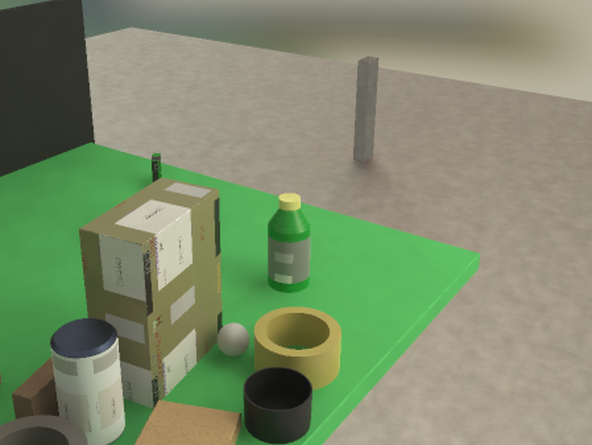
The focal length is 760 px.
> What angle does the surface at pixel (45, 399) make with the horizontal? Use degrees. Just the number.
90
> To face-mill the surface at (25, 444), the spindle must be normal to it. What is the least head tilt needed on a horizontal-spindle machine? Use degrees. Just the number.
0
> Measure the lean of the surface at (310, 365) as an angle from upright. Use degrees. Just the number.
0
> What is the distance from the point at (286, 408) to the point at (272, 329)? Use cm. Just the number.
11.7
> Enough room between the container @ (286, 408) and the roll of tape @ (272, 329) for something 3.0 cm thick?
No.
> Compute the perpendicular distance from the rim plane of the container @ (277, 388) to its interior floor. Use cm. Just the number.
3.5
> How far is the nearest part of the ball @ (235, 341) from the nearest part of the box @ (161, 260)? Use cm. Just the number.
0.9
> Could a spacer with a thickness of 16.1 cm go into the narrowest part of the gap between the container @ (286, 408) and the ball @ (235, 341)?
No.
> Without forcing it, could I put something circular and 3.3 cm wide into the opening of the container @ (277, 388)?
Yes.
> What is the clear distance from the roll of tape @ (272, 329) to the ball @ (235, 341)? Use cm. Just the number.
0.9
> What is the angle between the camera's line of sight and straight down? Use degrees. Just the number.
64
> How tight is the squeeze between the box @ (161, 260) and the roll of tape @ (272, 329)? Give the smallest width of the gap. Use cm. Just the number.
5.6
